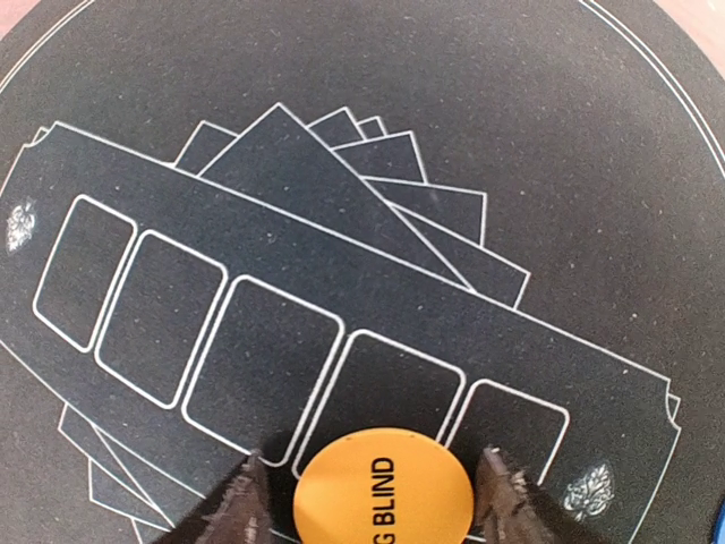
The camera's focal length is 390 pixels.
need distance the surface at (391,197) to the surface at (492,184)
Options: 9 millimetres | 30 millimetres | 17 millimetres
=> 30 millimetres
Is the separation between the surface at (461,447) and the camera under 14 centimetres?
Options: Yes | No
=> Yes
